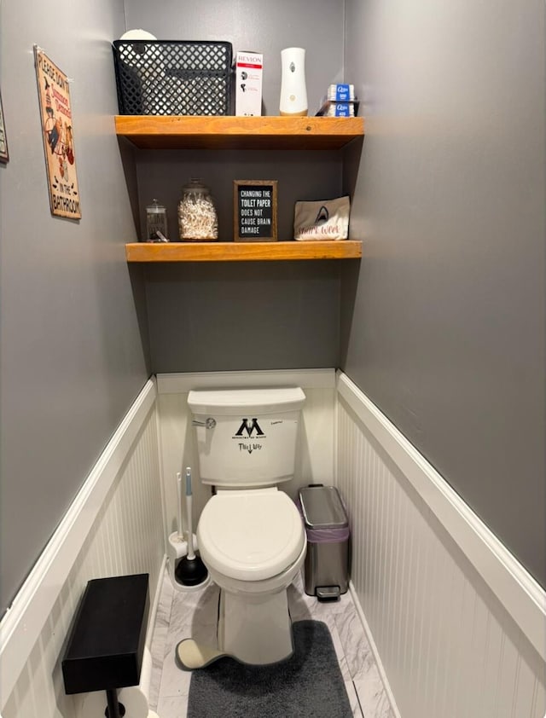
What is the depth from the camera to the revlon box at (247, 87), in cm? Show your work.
Edge pixels: (249, 51), (248, 116)
Physical size parallel to the image plane: about 22.5 cm
Apparent size = sqrt((249 - 248)^2 + (116 - 51)^2) = 65 px
Focal length: about 480 px
Depth = focal length * physical size / apparent size = 480 * 22.5 / 65 = 166.2 cm
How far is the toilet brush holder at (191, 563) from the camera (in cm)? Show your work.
Edge pixels: (175, 531), (196, 590)
Physical size parallel to the image plane: about 26.8 cm
Apparent size = sqrt((196 - 175)^2 + (590 - 531)^2) = 63 px
Depth = focal length * physical size / apparent size = 480 * 26.8 / 63 = 204.2 cm
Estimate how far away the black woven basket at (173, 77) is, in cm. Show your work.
Edge pixels: (115, 77), (234, 77)
Physical size parallel to the image plane: about 39.4 cm
Apparent size = 234 - 115 = 119 px
Depth = focal length * physical size / apparent size = 480 * 39.4 / 119 = 158.9 cm
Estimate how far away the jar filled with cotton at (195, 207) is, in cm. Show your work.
Edge pixels: (197, 180), (197, 241)
Physical size parallel to the image plane: about 22.7 cm
Apparent size = 241 - 180 = 61 px
Depth = focal length * physical size / apparent size = 480 * 22.7 / 61 = 178.6 cm
